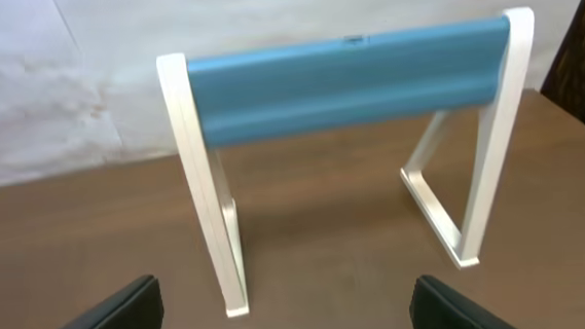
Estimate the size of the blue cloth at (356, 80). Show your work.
Real size: about 25.4 cm
Endpoints: (196, 104), (500, 60)
Size in the image = sqrt((500 - 196)^2 + (104 - 60)^2) = 307 px
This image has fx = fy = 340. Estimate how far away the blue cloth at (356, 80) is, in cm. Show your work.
Distance = focal length * real size / size in the image = 340 * 25.4 / 307 = 28.1 cm
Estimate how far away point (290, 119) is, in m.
0.277
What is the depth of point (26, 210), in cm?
52.1
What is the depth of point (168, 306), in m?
0.402
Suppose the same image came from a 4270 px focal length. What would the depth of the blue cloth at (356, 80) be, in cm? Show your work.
Distance = focal length * real size / size in the image = 4270 * 25.4 / 307 = 353.3 cm
